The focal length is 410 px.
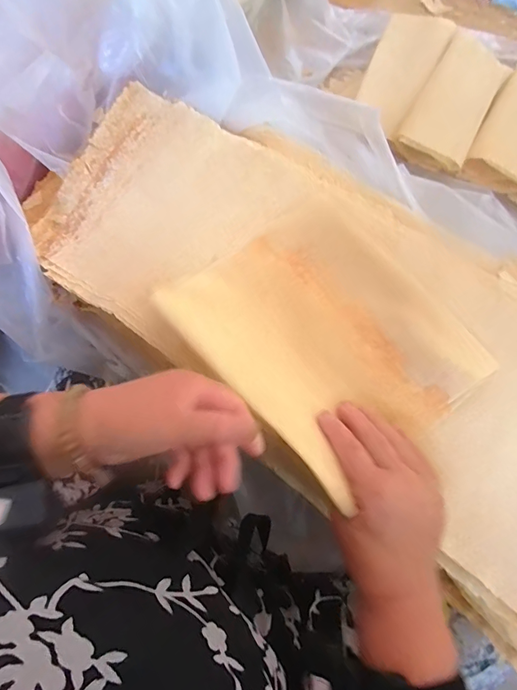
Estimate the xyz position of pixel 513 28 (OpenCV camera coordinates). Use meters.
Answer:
(0.483, -0.598, 0.769)

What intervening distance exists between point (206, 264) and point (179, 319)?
0.284ft

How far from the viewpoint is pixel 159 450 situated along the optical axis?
29.1cm

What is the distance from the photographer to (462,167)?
2.074 feet

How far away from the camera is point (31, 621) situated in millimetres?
203

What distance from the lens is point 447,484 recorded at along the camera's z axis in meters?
0.358

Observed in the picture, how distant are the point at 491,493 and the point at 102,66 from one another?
68.1 centimetres

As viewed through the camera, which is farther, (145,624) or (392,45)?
(392,45)

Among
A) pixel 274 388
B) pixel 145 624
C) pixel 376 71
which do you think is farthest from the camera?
pixel 376 71

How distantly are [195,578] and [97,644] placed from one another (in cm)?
10.7

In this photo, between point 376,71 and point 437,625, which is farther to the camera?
point 376,71

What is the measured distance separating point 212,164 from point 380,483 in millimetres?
412

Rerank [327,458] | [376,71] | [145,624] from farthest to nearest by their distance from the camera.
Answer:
[376,71]
[327,458]
[145,624]

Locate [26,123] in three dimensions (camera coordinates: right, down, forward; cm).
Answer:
(-27.3, -26.1, 48.6)

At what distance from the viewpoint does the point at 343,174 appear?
1.630 feet

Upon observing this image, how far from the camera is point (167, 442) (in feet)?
0.949

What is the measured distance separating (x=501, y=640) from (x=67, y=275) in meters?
0.648

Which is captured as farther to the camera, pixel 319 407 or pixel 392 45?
pixel 392 45

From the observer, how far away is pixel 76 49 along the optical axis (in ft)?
1.712

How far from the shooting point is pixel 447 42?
0.677 m

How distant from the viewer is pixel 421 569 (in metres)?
0.309

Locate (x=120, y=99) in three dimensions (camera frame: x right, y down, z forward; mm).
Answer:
(-179, -319, 535)

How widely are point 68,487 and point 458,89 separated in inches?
31.95
